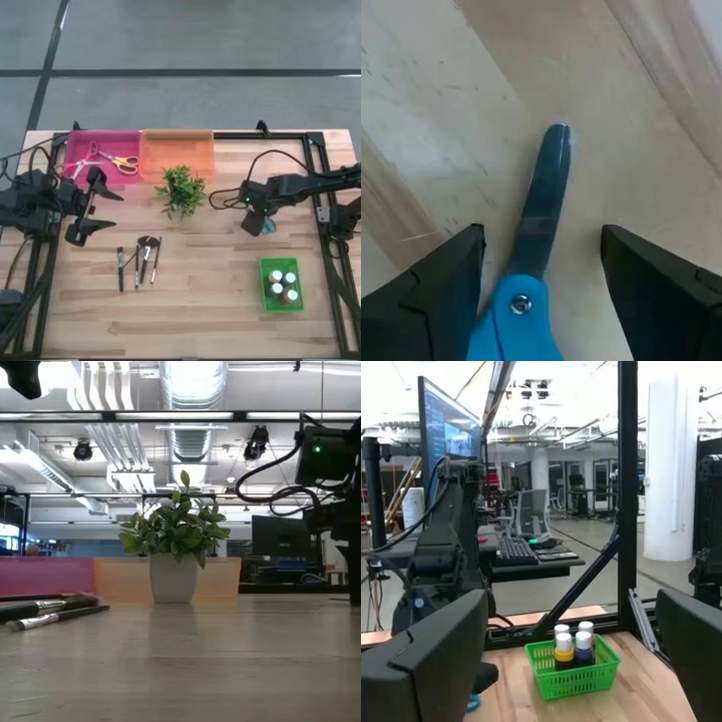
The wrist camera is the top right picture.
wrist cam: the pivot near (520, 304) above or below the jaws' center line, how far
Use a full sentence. In the gripper frame, the vertical correction needed to align with the pivot near (520, 304) is 0.6 inches down.
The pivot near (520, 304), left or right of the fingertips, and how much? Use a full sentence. Lining my fingers up with the pivot near (520, 304) takes a sideways move of 0.4 inches left.
